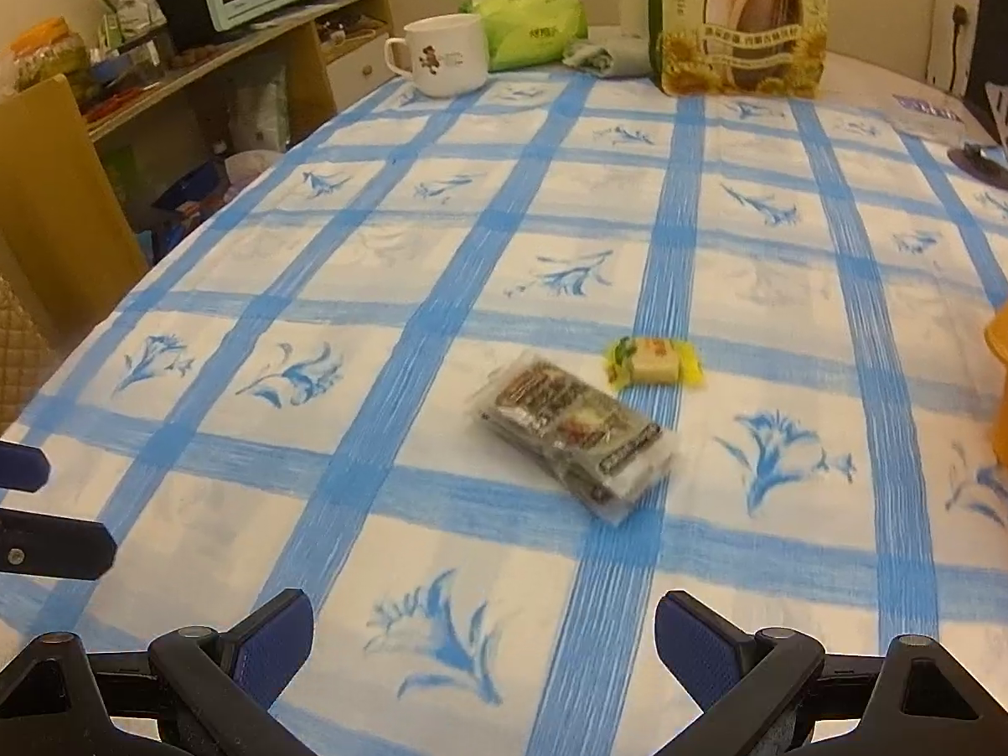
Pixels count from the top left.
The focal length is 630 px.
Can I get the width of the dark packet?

~41 mm

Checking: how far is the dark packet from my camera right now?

~242 mm

